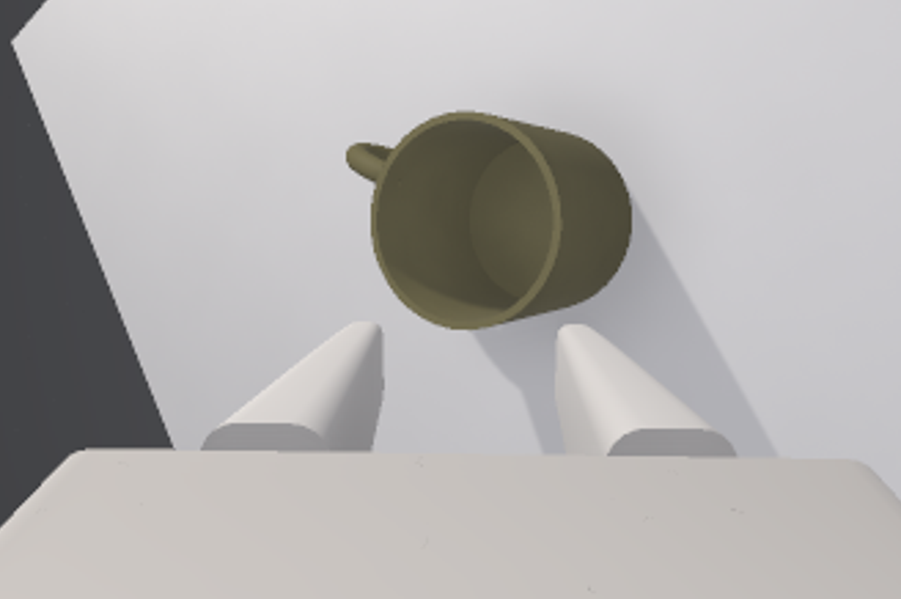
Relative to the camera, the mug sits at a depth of 15 inches.
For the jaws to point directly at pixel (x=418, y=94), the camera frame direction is up.
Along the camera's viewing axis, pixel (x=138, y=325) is 20 inches out.
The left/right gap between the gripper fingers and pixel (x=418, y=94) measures 1 inch left.
